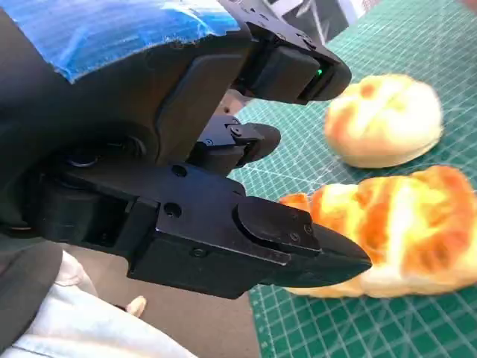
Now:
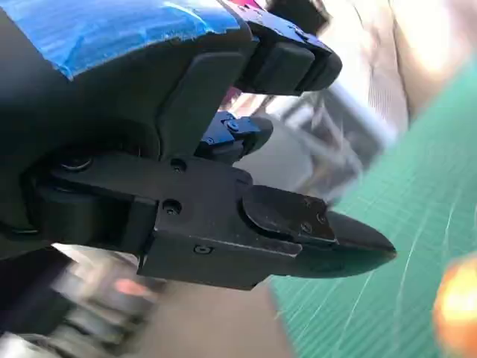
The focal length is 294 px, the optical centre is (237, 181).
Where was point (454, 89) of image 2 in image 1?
out of view
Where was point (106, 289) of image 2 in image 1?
hidden
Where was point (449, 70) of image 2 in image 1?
out of view
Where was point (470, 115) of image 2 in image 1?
out of view
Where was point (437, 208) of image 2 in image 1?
[366, 67]
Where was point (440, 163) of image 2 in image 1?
[385, 34]
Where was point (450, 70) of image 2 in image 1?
out of view
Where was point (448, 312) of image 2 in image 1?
[333, 108]
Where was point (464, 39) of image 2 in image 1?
out of view
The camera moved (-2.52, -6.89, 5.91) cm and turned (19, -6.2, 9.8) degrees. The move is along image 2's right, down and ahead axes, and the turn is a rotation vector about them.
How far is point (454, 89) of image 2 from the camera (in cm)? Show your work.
Same point in image 1: out of view, so can't triangulate
Depth ≈ 39.0 cm
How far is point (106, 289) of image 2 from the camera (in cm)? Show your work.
Same point in image 1: hidden, so can't triangulate
Depth ≈ 276.0 cm
